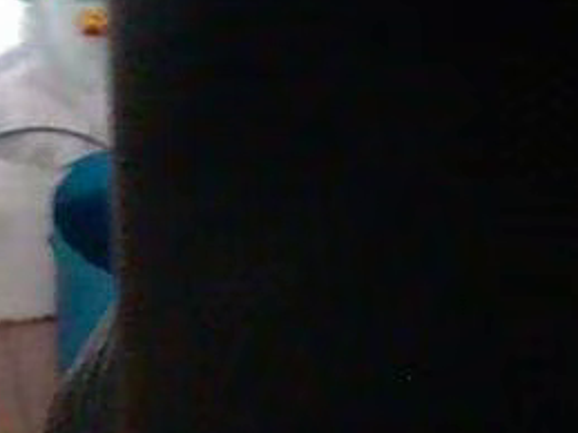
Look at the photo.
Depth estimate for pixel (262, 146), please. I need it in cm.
5.6 cm.
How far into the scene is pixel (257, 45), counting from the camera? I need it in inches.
2.1 in.
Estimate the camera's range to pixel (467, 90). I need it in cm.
5.4 cm.
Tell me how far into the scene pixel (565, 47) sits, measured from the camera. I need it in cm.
5.3 cm.
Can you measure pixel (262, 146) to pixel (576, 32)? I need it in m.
0.020 m.
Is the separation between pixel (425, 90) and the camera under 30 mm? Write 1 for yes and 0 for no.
0
